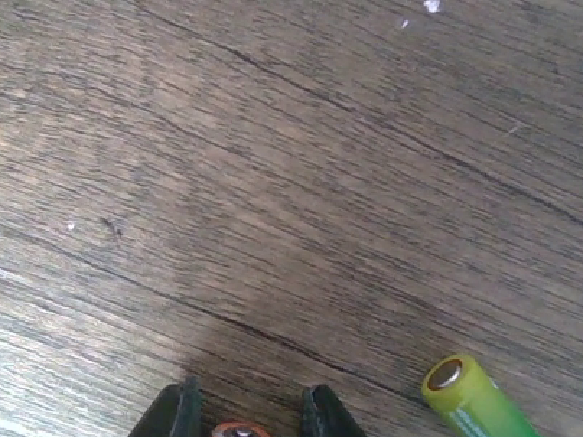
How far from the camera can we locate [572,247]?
9.6cm

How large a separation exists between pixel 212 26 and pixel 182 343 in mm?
53

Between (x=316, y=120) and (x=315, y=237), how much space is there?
0.019m

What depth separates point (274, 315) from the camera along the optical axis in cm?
9.6

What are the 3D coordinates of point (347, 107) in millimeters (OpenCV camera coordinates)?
(9, -18, 92)

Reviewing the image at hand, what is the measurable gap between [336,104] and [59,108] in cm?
4.6

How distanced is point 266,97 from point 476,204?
0.128 feet

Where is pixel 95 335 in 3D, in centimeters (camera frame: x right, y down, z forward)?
(-3.4, 2.0, 9.5)

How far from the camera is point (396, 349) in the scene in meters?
0.097

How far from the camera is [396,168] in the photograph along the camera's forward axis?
9.4 centimetres

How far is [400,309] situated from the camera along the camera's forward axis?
0.317ft

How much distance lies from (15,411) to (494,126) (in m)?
0.096

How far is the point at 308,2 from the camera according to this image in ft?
0.296

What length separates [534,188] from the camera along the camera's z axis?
95 millimetres

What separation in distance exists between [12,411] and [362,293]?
0.065 metres

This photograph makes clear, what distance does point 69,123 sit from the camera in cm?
9.1

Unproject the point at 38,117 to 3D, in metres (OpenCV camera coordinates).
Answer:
(-0.042, -0.017, 0.091)

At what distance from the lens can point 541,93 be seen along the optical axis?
93mm
